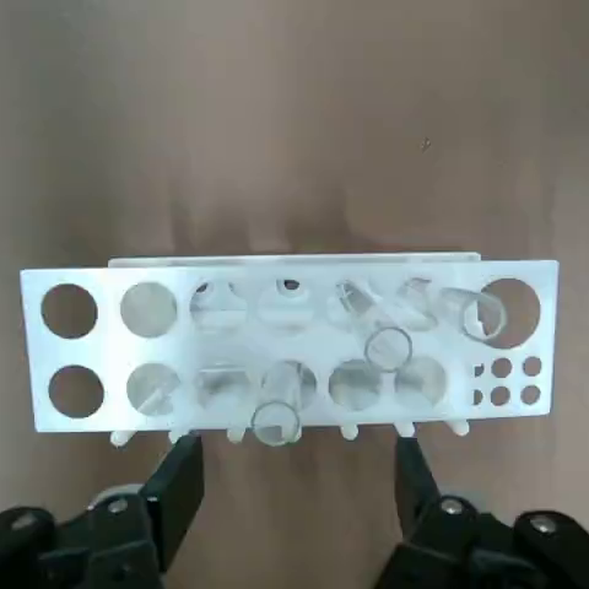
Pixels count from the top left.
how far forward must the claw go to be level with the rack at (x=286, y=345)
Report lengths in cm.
4cm
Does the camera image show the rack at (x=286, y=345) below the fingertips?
no
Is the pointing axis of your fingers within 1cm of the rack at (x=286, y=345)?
no
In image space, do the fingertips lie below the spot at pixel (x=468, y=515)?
no
